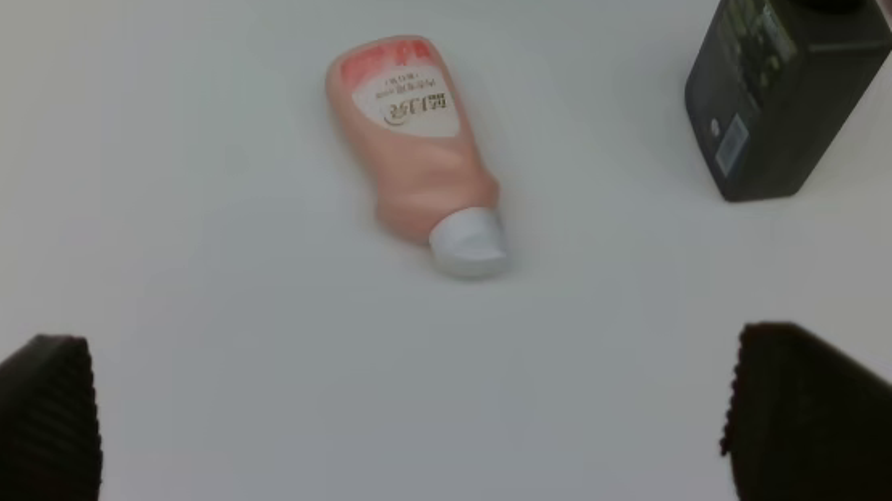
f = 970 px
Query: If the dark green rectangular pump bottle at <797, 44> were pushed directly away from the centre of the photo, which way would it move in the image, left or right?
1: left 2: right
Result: 2
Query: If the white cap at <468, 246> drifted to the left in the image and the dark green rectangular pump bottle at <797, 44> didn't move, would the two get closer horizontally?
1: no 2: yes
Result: 1
